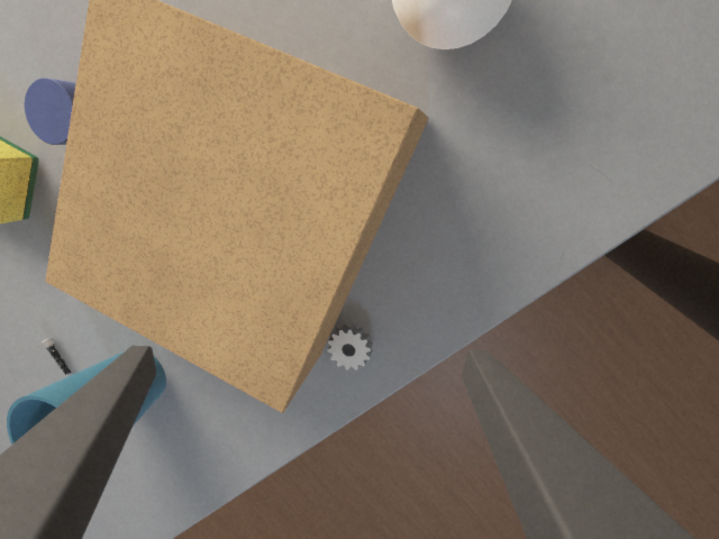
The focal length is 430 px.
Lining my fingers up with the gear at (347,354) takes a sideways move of 2.5 centimeters to the right.
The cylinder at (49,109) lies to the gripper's left.
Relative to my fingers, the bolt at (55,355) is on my left.
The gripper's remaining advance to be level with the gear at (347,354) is 16.1 centimeters.
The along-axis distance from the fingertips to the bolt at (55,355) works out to 23.9 centimeters.
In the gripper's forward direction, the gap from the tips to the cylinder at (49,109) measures 24.5 centimeters.
